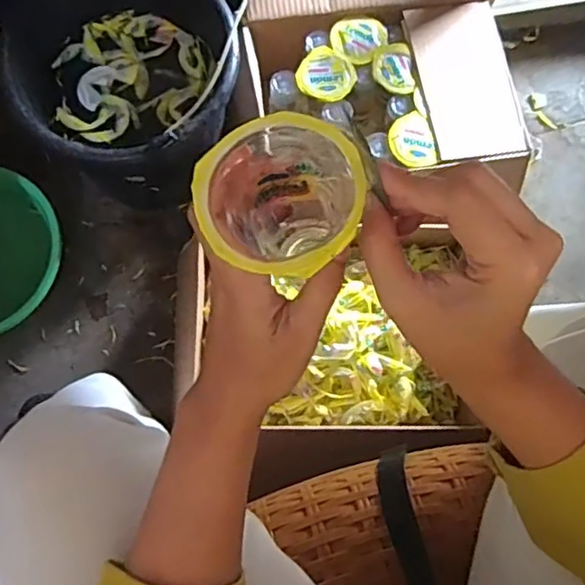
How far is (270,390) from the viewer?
305mm

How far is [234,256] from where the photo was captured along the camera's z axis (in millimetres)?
261

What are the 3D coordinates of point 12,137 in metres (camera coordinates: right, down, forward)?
(-0.374, -0.207, 0.810)

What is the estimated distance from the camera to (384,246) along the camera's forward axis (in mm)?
265

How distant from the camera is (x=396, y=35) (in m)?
0.817

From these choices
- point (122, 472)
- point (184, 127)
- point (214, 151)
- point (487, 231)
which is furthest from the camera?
point (184, 127)

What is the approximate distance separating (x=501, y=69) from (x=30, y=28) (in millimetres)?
602

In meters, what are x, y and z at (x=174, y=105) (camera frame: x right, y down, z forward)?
(-0.148, -0.235, 0.761)

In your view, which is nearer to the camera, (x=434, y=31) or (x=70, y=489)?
(x=70, y=489)

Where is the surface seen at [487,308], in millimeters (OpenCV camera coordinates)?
(80, 7, 250)

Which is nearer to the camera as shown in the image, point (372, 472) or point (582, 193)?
point (372, 472)

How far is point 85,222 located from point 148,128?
0.628 ft

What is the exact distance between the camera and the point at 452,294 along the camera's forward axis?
0.254 meters

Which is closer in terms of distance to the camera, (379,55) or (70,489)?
(70,489)

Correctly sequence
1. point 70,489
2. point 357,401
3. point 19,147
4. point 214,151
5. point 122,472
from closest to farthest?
1. point 214,151
2. point 122,472
3. point 70,489
4. point 357,401
5. point 19,147

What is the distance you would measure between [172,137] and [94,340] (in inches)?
12.21

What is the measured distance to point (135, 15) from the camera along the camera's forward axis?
0.794 meters

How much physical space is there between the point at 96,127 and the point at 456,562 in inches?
24.40

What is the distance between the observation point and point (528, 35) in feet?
3.094

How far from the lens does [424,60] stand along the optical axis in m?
0.800

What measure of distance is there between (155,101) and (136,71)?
44 mm

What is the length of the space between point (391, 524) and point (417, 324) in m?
0.242

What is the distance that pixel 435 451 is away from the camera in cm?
51.3
